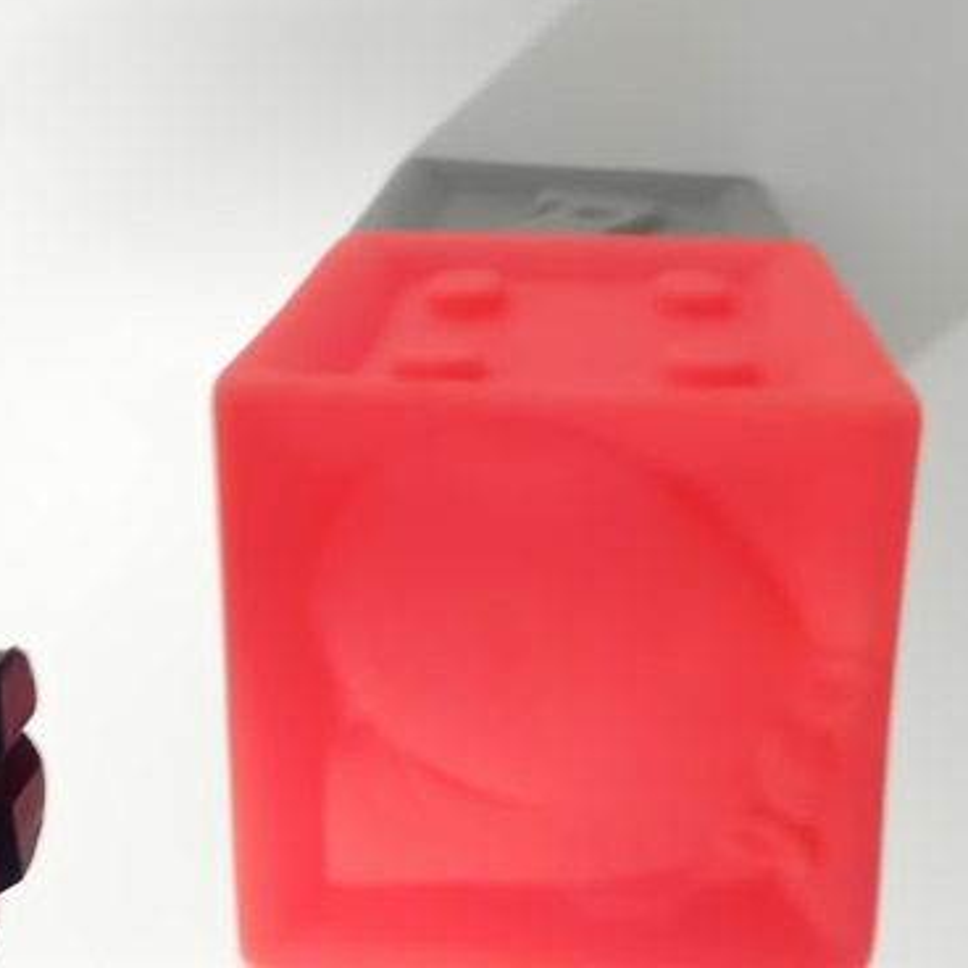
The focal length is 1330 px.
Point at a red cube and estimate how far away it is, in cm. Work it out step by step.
Position in the image: (569, 493)
Edges: (227, 599), (898, 599)
Apparent size = 898 - 227 = 671 px
Actual size: about 5.3 cm
Distance = focal length * actual size / apparent size = 1330 * 5.3 / 671 = 10.5 cm
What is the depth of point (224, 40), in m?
0.197
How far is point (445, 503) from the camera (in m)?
0.102
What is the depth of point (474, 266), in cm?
13.7
